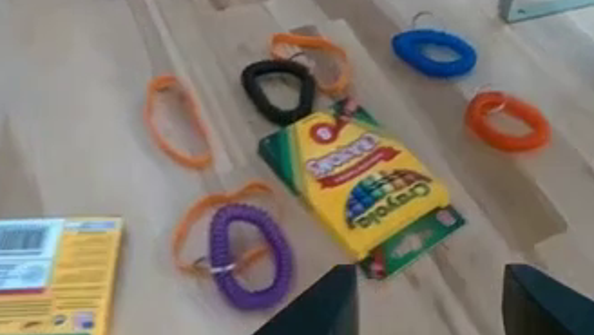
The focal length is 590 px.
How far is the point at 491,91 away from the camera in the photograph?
40.1 centimetres

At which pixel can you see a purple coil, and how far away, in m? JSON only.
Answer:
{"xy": [250, 252], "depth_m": 0.319}

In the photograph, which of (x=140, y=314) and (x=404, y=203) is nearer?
(x=140, y=314)

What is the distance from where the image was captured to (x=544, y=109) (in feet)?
1.278

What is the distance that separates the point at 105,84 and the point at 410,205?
21.7cm

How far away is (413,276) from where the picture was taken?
0.310m

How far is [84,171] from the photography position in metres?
0.360

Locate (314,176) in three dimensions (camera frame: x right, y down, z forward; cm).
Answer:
(1.1, 0.5, 34.2)

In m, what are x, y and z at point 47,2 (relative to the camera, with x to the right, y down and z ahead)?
(-0.179, -0.120, 0.460)

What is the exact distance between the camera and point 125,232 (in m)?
0.333

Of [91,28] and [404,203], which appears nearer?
[404,203]

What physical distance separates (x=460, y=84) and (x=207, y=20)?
0.193m

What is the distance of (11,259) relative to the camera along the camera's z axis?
1.020 ft

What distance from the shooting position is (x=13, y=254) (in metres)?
0.313

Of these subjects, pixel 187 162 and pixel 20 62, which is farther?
pixel 20 62

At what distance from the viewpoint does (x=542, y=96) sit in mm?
398

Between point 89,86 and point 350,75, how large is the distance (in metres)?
0.172

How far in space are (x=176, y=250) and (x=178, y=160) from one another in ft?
0.207
